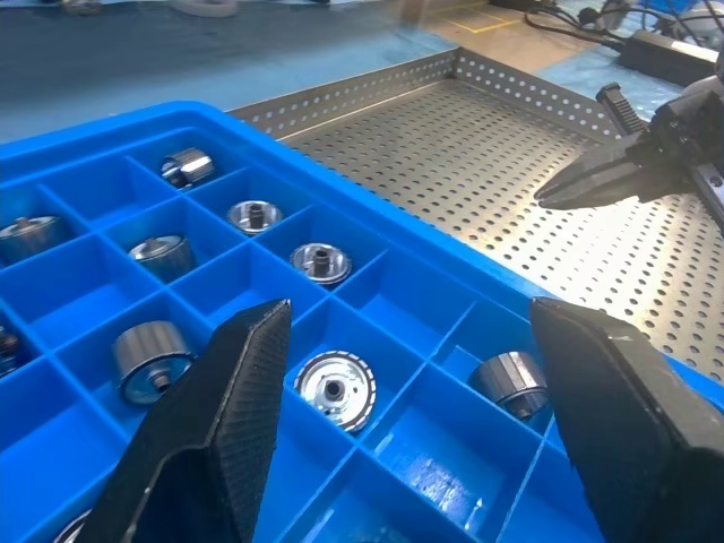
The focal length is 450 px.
Input: How far does the spot at column 194, row 158 lie from the point of view of this shot?
Output: 0.290 m
Input: What depth would a depth sensor at the camera report for the spot at column 588, row 191?
Output: 0.241 m
Input: Which one is closer to the lens, the spot at column 200, row 388 or the spot at column 585, row 221, in this image?
Output: the spot at column 200, row 388
Input: depth of the spot at column 591, row 301 relative to the spot at column 198, row 223, how much more
Output: 0.059 m
Input: Let me check the distance from the spot at column 194, row 158 to the spot at column 585, row 221.
Output: 0.330 m
Input: Between the spot at column 588, row 191 and the spot at column 198, row 223, what's the distance?
Output: 0.220 m
Input: For the log: distance between the spot at column 591, row 301 and the spot at column 200, row 388?
Output: 0.310 m
